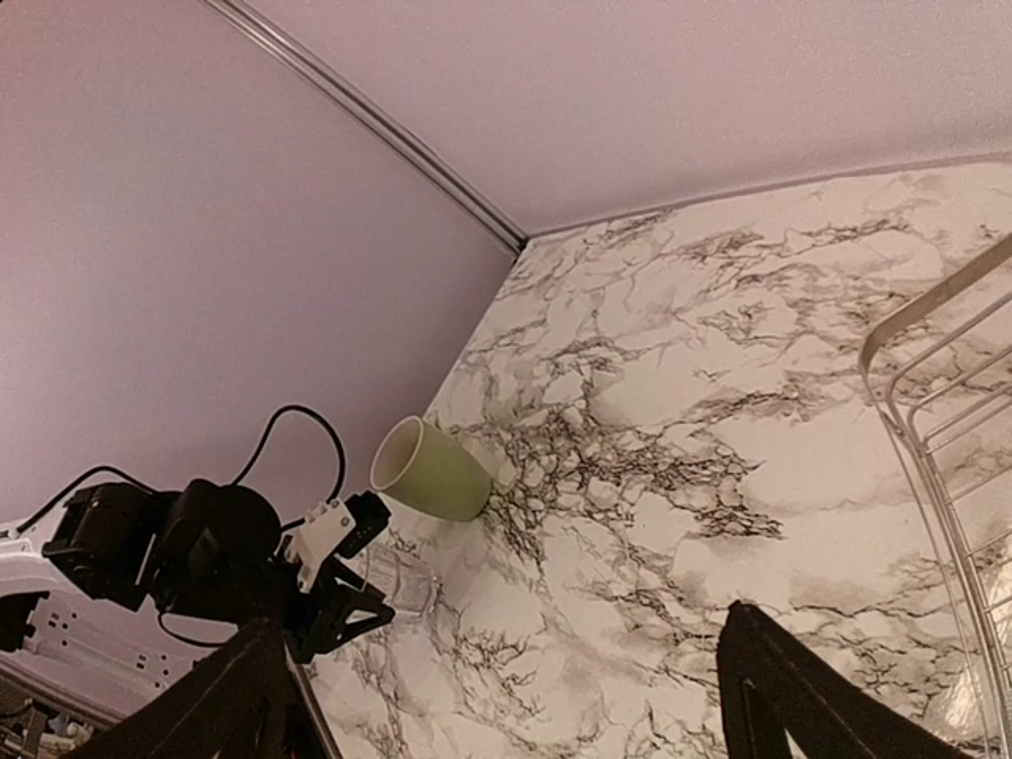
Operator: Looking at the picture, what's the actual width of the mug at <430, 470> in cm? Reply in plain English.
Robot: The mug at <430, 470> is approximately 8.1 centimetres in width.
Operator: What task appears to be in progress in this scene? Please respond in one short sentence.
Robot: A robot appears to be handling cups, possibly to place them in a wire rack.
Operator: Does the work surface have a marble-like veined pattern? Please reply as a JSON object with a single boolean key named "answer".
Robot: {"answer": true}
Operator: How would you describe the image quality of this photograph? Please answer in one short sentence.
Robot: The image is somewhat grainy and has a pinkish tint, but the main objects are discernible.
